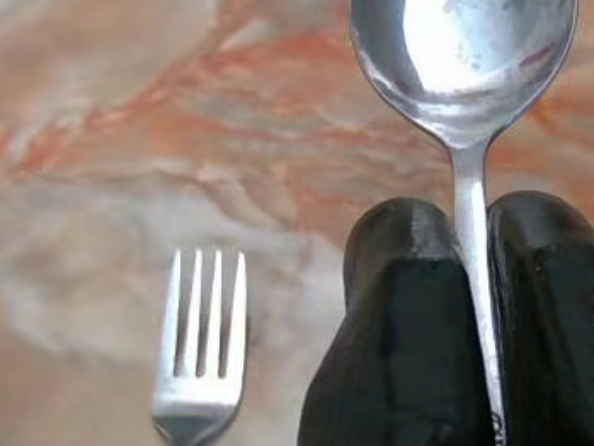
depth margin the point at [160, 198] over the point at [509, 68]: 4.4 inches
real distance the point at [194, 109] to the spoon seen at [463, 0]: 6.1 inches
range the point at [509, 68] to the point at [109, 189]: 6.0 inches
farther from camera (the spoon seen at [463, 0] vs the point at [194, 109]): the point at [194, 109]
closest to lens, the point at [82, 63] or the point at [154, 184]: the point at [154, 184]
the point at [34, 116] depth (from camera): 10.3 inches
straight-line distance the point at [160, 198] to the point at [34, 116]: 2.7 inches
